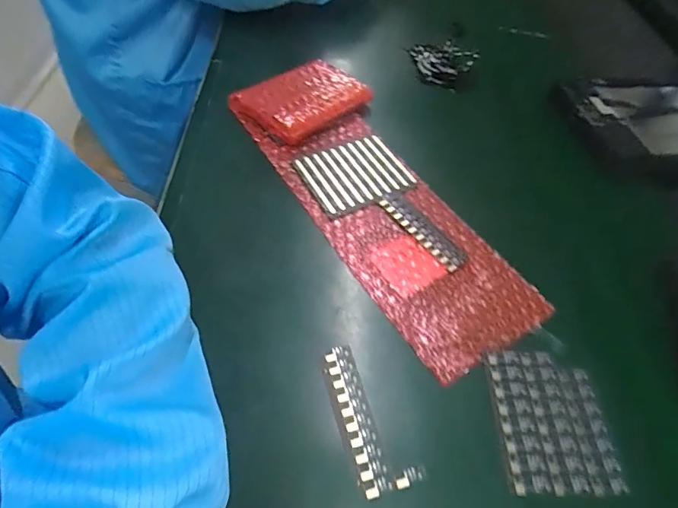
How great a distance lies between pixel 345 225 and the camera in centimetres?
39.0

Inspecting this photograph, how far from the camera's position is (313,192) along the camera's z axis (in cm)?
41.4

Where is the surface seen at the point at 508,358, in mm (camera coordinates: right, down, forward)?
(124, 77, 321)

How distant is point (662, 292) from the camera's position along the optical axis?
1.243 feet

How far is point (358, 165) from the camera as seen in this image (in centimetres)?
43.9

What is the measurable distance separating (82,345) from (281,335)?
0.130 meters

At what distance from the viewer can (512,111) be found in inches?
20.38

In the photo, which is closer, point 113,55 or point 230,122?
point 230,122

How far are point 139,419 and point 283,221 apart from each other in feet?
0.682

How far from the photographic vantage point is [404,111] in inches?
23.12

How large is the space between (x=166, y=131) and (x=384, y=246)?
0.483 m

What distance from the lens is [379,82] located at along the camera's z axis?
1.968 feet

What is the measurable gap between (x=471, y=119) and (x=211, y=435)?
46.6 centimetres

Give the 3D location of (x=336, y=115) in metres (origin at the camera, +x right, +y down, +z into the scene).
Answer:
(-0.002, -0.149, 0.471)

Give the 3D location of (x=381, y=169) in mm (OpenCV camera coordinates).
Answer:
(42, -84, 437)

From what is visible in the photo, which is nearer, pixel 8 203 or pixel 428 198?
pixel 8 203

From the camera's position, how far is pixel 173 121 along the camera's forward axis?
679 mm

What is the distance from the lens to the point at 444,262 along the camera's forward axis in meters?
0.368

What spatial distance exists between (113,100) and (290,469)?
0.635 m

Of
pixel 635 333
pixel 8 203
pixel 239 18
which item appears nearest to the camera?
pixel 8 203

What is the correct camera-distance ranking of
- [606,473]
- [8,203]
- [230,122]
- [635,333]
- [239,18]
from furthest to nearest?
[239,18], [230,122], [635,333], [606,473], [8,203]

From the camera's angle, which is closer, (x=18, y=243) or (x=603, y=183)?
(x=18, y=243)

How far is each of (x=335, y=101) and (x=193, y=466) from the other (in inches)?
14.83
